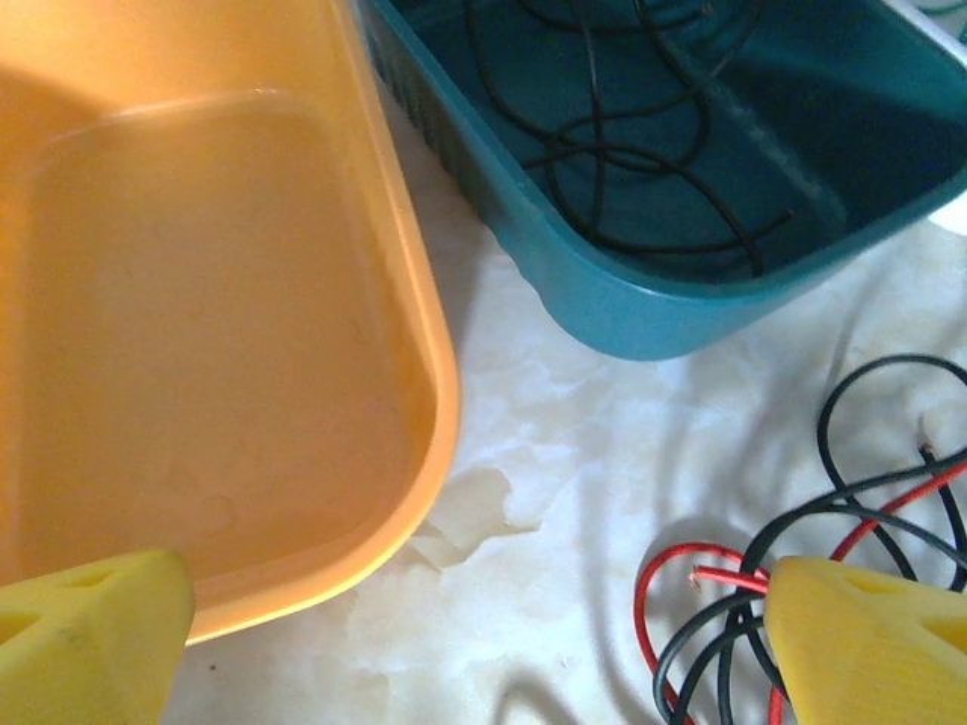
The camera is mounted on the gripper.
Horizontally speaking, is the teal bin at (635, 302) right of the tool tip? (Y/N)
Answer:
Y.
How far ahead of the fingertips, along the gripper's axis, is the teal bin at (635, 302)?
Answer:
8.9cm.
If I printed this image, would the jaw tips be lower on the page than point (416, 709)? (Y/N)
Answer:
N.
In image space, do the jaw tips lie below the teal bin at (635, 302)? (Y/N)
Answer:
Y.
